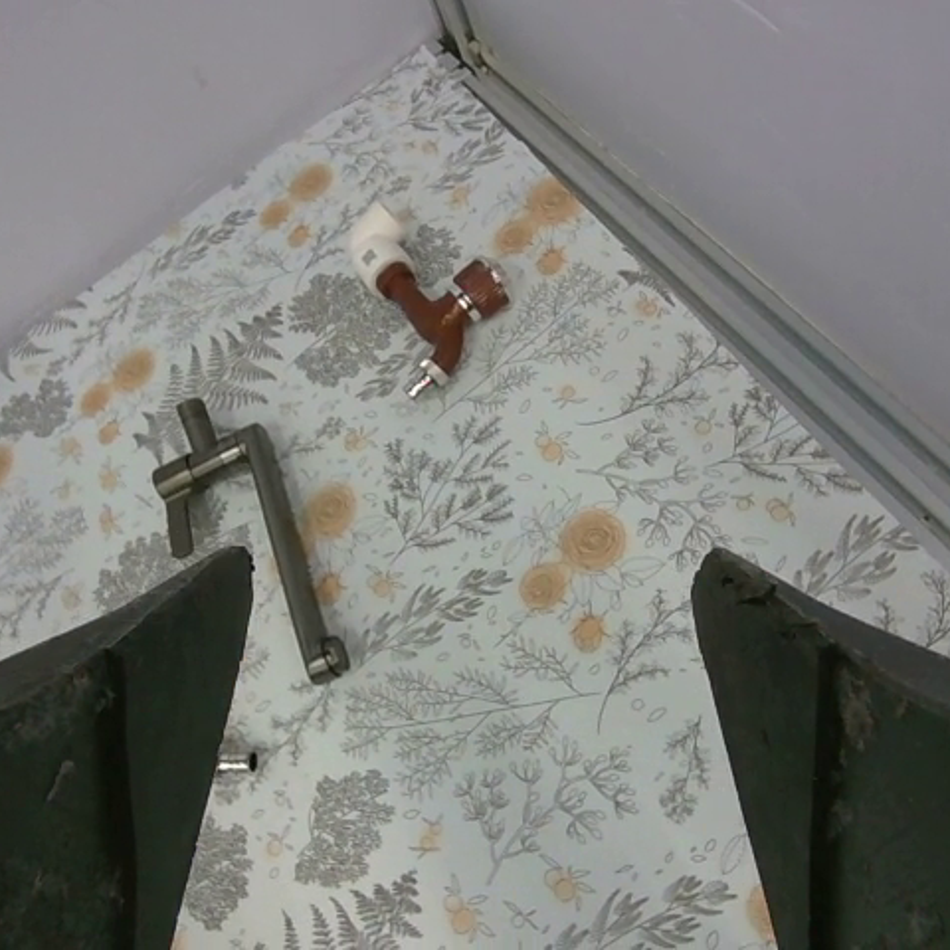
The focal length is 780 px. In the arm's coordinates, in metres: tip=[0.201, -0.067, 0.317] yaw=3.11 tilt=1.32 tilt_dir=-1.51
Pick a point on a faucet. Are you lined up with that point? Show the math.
Faucet: pixel (183, 475)
Going straight down, the gripper lands at: (650, 728)
Offset right in the image: about -0.304 m
Offset up in the image: about 0.178 m
Image right, in the arm's axes = (cos(yaw), sin(yaw)) = (cos(3.11), sin(3.11)) = (-1.000, 0.032)
Image up, in the arm's axes = (-sin(yaw), cos(yaw)) = (-0.032, -1.000)
Move = offset right * image right + offset up * image up = -0.304 * (-1.000, 0.032) + 0.178 * (-0.032, -1.000) = (0.298, -0.188) m
Goal = tip + move = (0.201, -0.067) + (0.298, -0.188) = (0.499, -0.255) m
Length of the move = sqrt(0.298^2 + (-0.188)^2) = 0.352 m
Lined up (within 0.02 m)? 0.352 >= 0.02, so no
